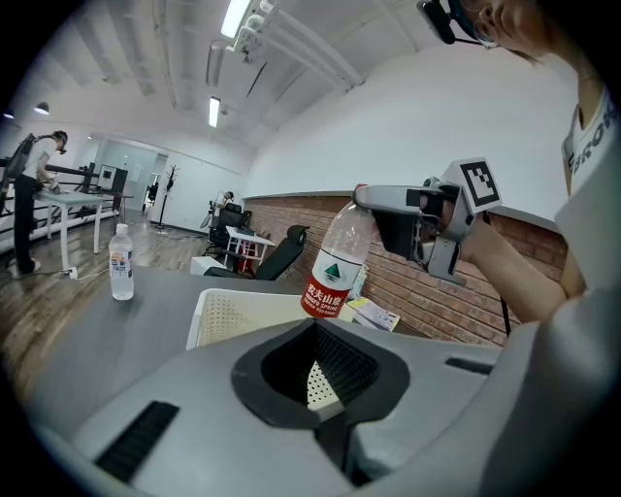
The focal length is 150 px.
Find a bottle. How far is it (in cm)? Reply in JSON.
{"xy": [345, 246], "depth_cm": 17.8}
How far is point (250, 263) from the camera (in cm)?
261.5
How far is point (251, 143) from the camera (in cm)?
379.1
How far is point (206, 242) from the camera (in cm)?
337.2
